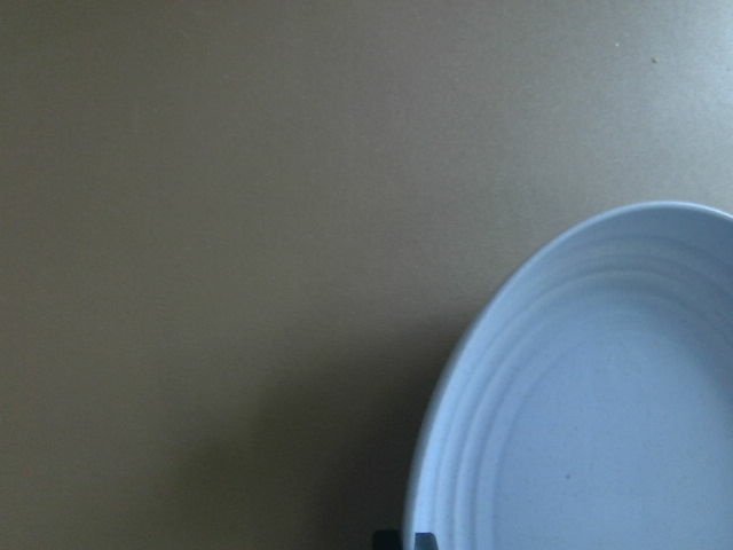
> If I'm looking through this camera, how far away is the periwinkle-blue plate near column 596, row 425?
210 mm.
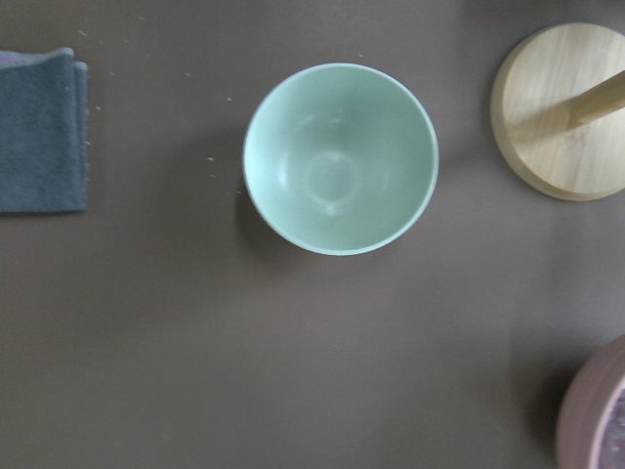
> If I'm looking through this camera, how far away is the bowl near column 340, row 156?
360 mm.
